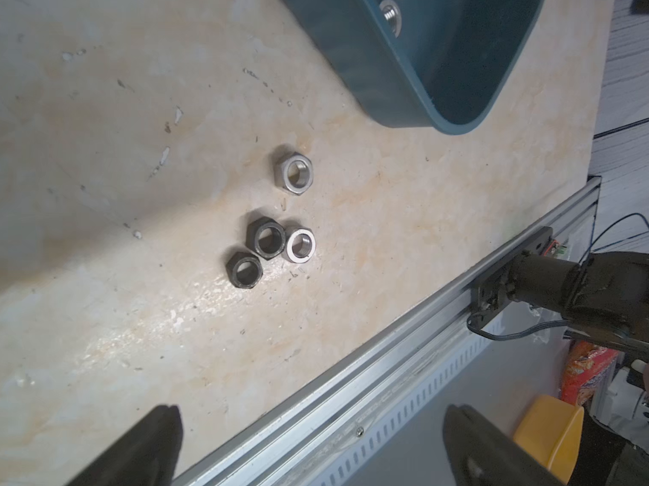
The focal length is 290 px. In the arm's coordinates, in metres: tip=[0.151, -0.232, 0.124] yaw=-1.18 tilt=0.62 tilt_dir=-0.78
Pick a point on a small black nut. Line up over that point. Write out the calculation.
Small black nut: at (244, 270)
Going straight down, the gripper lands at: (209, 297)
Gap right in the picture ~ 0.023 m
Gap up in the picture ~ 0.016 m
Picture right, in the arm's axes = (cos(yaw), sin(yaw)) = (cos(-1.18), sin(-1.18)) = (0.381, -0.925)
Picture up, in the arm's axes = (-sin(yaw), cos(yaw)) = (0.925, 0.381)
Move = gap right * picture right + gap up * picture up = 0.023 * (0.381, -0.925) + 0.016 * (0.925, 0.381) = (0.024, -0.015) m
Target = tip + move = (0.151, -0.232) + (0.024, -0.015) = (0.175, -0.247) m
Length of the move = sqrt(0.024**2 + (-0.015)**2) = 0.028 m
Lined up to begin with (within 0.02 m)? 0.028 >= 0.02, so no
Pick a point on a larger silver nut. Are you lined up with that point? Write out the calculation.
Larger silver nut: at (292, 169)
Going straight down, the gripper lands at: (209, 297)
Gap right in the picture ~ 0.063 m
Gap up in the picture ~ 0.076 m
Picture right, in the arm's axes = (cos(yaw), sin(yaw)) = (cos(-1.18), sin(-1.18)) = (0.381, -0.925)
Picture up, in the arm's axes = (-sin(yaw), cos(yaw)) = (0.925, 0.381)
Move = gap right * picture right + gap up * picture up = 0.063 * (0.381, -0.925) + 0.076 * (0.925, 0.381) = (0.094, -0.029) m
Target = tip + move = (0.151, -0.232) + (0.094, -0.029) = (0.245, -0.261) m
Length of the move = sqrt(0.094**2 + (-0.029)**2) = 0.098 m
Lined up (within 0.02 m)? 0.098 >= 0.02, so no
